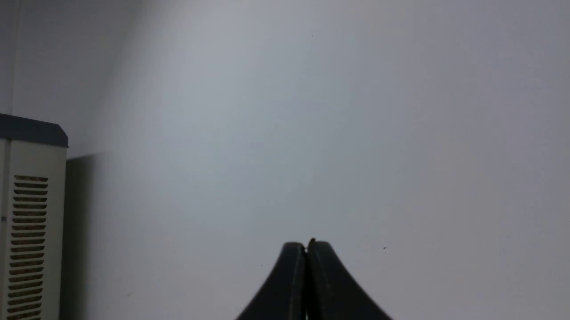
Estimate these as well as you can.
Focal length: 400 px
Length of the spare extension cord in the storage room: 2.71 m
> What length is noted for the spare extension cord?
2.71 m
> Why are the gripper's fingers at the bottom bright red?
They aren't bright red; the gripper's fingers are black.
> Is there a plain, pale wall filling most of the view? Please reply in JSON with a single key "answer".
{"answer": "yes"}
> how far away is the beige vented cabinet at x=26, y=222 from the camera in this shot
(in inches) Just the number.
39.2
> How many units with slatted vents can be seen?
There is one unit with slatted vents.
